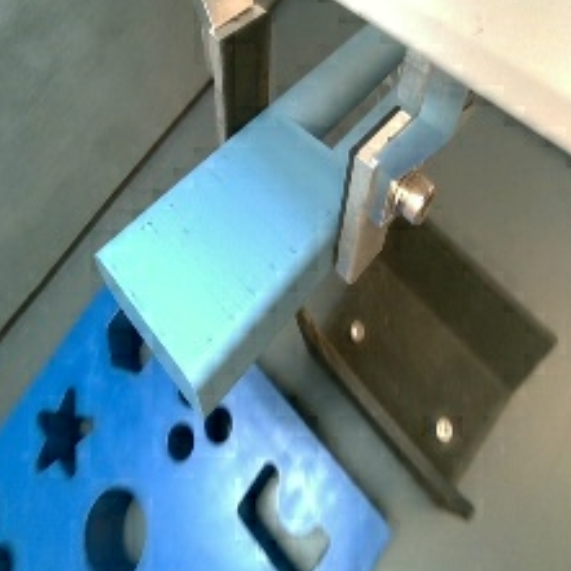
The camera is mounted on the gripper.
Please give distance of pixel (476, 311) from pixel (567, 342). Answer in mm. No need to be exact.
69 mm.
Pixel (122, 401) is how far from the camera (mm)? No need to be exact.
272 mm.
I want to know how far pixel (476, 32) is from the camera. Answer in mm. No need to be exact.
65 mm.
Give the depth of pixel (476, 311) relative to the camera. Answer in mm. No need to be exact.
278 mm.
